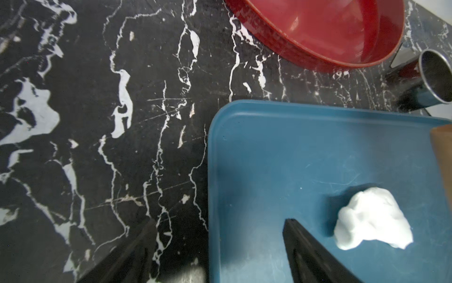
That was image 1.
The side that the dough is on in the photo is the right.
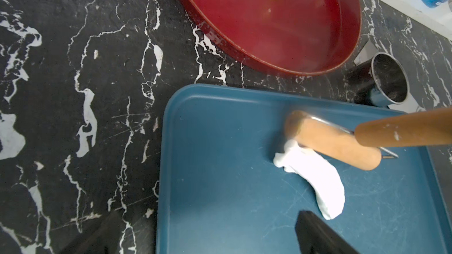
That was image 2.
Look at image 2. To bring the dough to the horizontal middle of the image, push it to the left.
